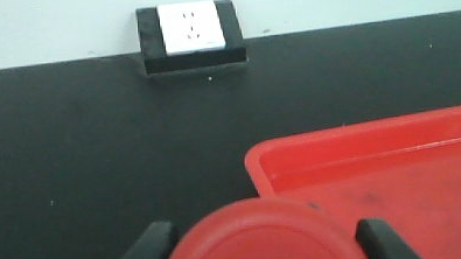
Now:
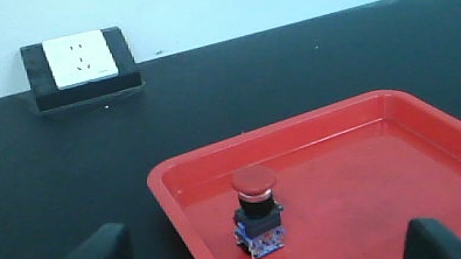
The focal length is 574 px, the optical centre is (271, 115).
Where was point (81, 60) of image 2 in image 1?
[191, 28]
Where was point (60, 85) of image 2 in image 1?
[169, 51]
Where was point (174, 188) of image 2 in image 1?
[269, 171]
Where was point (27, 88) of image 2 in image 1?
[137, 49]
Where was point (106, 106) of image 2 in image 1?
[210, 78]
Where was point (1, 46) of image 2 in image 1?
[118, 5]
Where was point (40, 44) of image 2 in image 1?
[155, 8]
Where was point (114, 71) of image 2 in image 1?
[222, 44]
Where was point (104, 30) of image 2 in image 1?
[217, 2]
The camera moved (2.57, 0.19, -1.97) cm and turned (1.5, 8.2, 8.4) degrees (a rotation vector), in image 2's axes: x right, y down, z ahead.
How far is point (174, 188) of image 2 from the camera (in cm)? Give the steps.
Same point in image 1: (269, 171)
Lens distortion: small
Without the rotation = (269, 171) rotated by (-1.5, -8.2, -8.4) degrees = (196, 193)
Parallax in x = 196 - 174 = 22 px
Pixels from centre = 196 - 271 = -75 px
Depth = (focal length · move right - pixels from centre · move ahead) / parallax = (574 · 2.57 - (-75) · (-1.97)) / 22 = (1475.18 - 147.75) / 22 = 1327.43 / 22 = 60.3 cm
